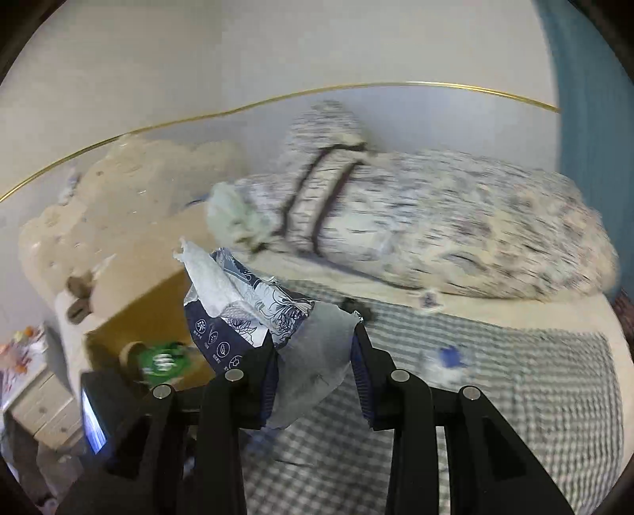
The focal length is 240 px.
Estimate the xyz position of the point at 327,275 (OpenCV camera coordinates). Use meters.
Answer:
(0.027, 0.024, 0.648)

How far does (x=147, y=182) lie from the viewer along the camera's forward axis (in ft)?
3.47

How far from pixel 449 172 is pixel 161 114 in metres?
1.58

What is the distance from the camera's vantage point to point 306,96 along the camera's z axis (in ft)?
3.81

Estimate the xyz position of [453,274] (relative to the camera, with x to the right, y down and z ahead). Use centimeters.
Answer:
(29.7, 1.7, 47.5)

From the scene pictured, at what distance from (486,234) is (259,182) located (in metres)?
0.64

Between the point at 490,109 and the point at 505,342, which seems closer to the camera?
the point at 505,342

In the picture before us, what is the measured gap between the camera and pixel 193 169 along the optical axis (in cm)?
129.7

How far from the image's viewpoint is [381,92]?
95.6 cm

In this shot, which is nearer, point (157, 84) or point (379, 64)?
point (379, 64)

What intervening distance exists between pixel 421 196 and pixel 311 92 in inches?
41.43

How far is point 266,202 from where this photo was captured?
0.65 m

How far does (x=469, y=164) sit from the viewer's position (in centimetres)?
59.9

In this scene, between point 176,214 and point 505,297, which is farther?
point 176,214

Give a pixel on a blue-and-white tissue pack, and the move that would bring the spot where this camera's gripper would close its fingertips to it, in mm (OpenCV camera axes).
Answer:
[254, 313], offset (-34, -12, -4)

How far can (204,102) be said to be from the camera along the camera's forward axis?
1.30 metres

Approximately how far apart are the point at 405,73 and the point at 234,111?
1.20 meters

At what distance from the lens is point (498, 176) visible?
0.56 m
